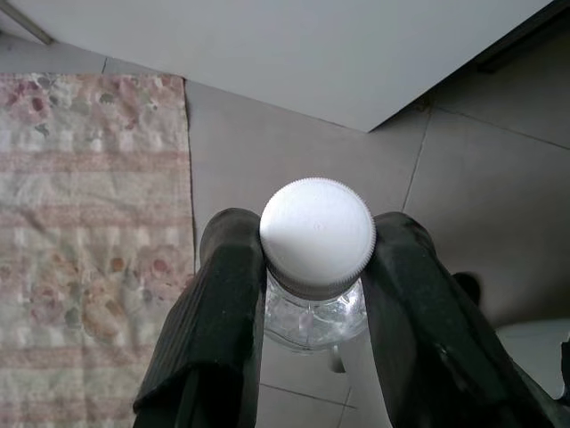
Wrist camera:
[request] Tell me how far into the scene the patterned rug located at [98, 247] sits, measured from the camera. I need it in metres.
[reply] It's about 0.628 metres away.
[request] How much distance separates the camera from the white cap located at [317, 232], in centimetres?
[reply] The depth is 8.0 centimetres.
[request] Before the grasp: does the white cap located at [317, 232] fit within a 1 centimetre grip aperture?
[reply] No
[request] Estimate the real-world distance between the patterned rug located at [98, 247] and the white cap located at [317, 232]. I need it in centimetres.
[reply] Close to 64.6 centimetres.
